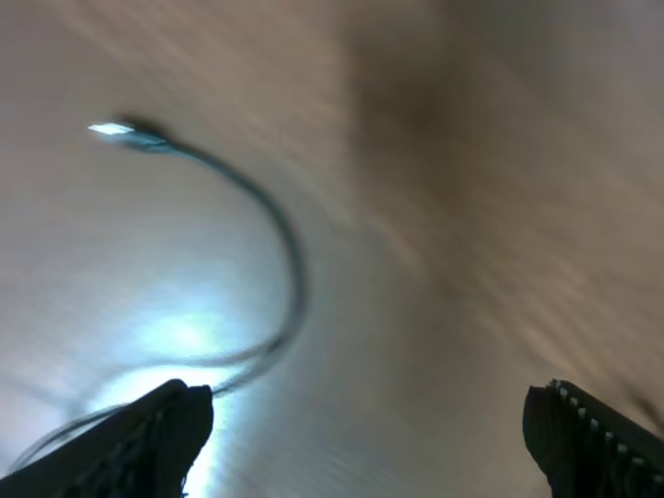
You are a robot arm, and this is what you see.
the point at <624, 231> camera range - 299 mm
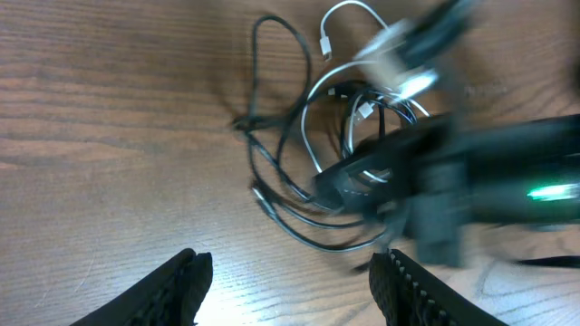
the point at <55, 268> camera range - 224 mm
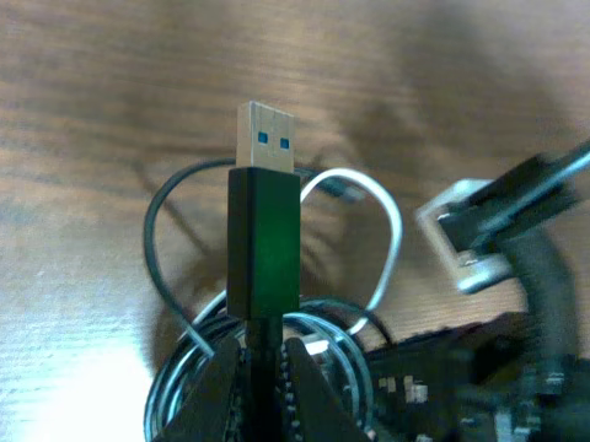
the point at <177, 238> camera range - 212 mm
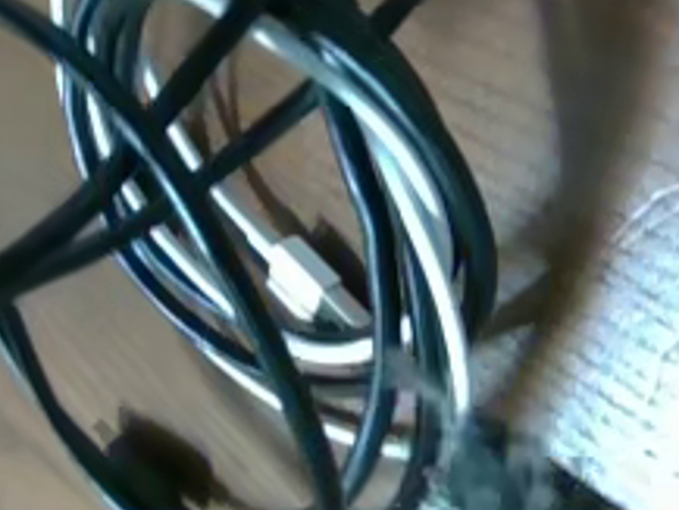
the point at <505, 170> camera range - 172 mm
